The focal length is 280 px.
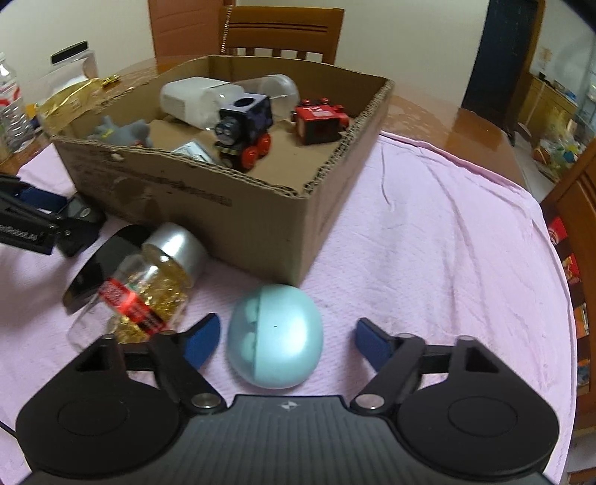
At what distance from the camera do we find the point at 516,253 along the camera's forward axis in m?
0.194

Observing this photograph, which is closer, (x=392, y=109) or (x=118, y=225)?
(x=118, y=225)

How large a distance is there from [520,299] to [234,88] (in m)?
0.317

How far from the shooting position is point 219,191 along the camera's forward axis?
0.125m

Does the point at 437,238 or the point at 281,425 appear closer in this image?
the point at 281,425

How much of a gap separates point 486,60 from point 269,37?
10.663ft

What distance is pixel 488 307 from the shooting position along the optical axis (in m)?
0.162

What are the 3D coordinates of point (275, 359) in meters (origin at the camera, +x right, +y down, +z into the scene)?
(-0.007, 0.050, 0.127)

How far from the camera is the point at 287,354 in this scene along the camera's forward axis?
12.9cm

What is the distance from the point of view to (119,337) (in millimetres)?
113

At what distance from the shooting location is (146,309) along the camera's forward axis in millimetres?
125

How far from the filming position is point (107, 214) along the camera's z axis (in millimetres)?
209

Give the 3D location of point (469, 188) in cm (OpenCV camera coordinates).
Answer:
(19.3, -7.2, 24.6)

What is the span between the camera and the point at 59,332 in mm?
142

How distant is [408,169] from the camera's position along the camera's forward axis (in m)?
0.256

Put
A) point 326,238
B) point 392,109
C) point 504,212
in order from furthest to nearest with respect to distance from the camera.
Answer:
1. point 392,109
2. point 504,212
3. point 326,238

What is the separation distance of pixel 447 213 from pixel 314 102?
170 millimetres

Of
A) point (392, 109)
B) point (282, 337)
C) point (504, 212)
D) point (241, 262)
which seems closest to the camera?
point (282, 337)

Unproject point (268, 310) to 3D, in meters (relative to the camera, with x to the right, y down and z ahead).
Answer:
(-0.011, 0.028, 0.142)

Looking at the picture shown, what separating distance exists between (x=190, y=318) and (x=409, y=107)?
437 mm

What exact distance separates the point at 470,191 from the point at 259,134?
0.720 feet

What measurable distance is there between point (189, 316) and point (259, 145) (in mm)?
144

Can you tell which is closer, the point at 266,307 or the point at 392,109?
the point at 266,307
